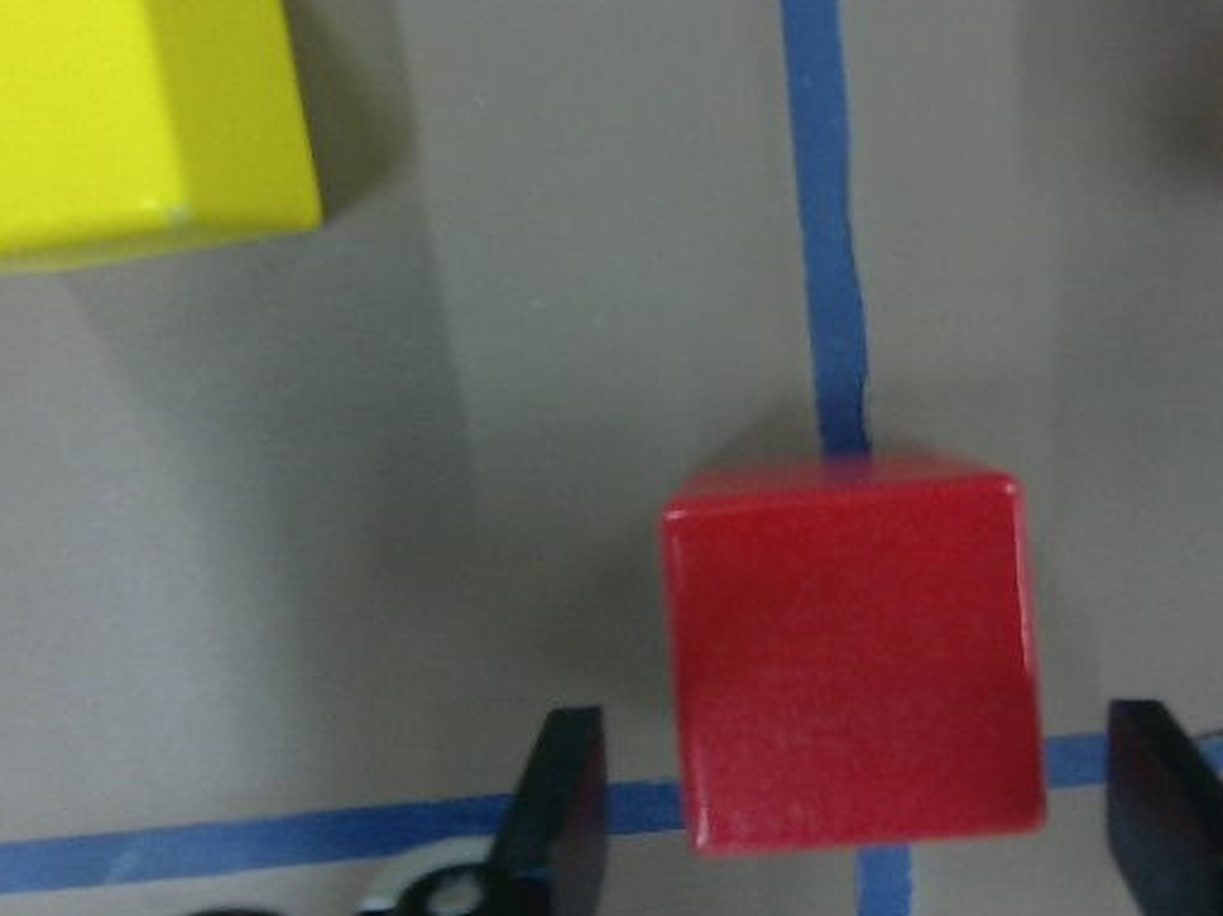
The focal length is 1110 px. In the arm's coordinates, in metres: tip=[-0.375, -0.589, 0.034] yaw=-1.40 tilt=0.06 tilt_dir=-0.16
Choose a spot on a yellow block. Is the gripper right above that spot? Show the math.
Yellow block: pixel (147, 121)
Where the gripper would land: (850, 753)
Error right in the picture ≈ -0.089 m
Error up in the picture ≈ 0.090 m
Picture right, in the arm's axes = (cos(yaw), sin(yaw)) = (cos(-1.40), sin(-1.40)) = (0.170, -0.985)
Picture up, in the arm's axes = (-sin(yaw), cos(yaw)) = (0.985, 0.170)
Move = error right × picture right + error up × picture up = -0.089 × (0.170, -0.985) + 0.090 × (0.985, 0.170) = (0.074, 0.103) m
Goal = tip + move = (-0.375, -0.589) + (0.074, 0.103) = (-0.301, -0.486) m
Length of the move = √(0.074² + 0.103²) = 0.127 m
Lined up (within 0.02 m)? 0.127 ≥ 0.02, so no
